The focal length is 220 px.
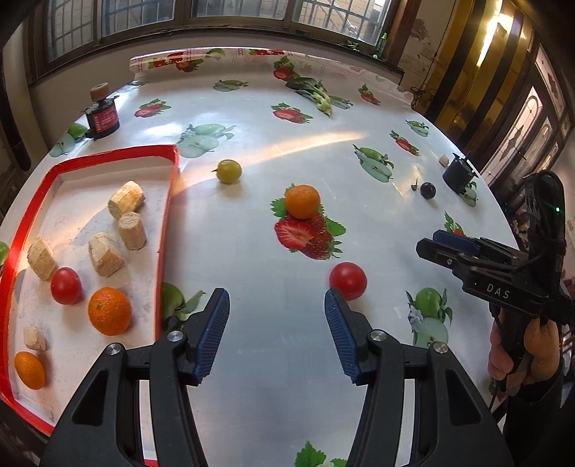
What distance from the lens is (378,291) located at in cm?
19.2

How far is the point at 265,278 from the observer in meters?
0.18

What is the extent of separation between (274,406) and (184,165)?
26.5 centimetres

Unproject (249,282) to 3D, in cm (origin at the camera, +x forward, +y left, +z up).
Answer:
(17.8, 2.2, -3.8)

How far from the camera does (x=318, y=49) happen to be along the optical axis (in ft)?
3.01

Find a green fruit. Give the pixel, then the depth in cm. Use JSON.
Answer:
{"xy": [229, 171], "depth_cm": 22.4}

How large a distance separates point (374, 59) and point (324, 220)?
137.2 cm

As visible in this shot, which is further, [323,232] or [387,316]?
[323,232]

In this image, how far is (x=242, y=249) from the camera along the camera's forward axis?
194 millimetres

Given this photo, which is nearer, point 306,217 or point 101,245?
point 101,245

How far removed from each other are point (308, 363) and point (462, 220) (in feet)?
1.21

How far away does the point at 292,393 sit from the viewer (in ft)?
0.43

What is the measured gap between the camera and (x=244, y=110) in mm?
349

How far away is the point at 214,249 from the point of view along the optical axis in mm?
189

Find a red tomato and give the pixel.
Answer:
[65,286]

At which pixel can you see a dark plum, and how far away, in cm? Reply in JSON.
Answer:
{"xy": [428, 189], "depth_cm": 28.6}

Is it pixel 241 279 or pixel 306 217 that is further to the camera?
pixel 306 217

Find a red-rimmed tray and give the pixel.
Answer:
(167, 219)

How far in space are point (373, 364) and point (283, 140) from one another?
30.4cm

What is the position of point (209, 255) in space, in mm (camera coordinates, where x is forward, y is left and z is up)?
(185, 57, -17)

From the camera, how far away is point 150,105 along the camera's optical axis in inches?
13.18
